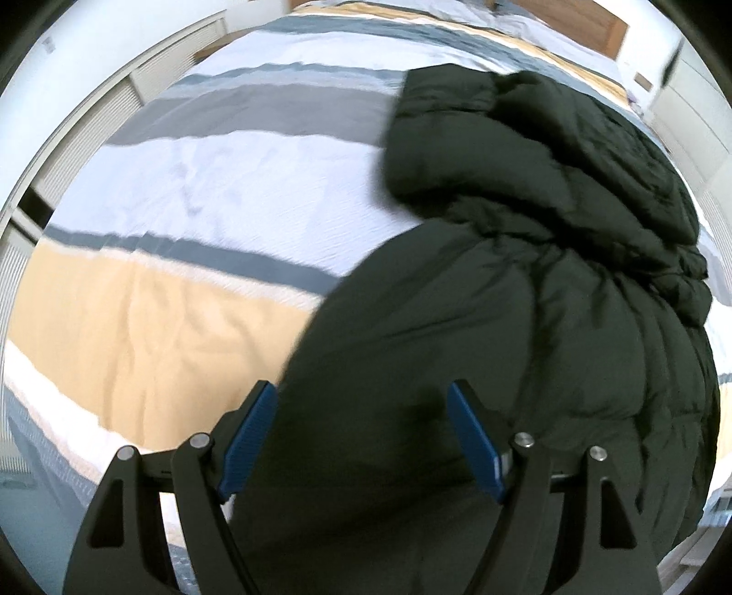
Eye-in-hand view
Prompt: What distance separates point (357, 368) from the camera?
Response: 14.9 cm

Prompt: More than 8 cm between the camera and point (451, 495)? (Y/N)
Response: Y

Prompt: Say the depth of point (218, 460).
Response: 6.3 cm

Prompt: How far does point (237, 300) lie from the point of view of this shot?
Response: 21.9 cm

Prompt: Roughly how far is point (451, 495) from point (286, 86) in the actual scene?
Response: 54.5 cm

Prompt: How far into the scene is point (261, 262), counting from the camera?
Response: 22.9 cm

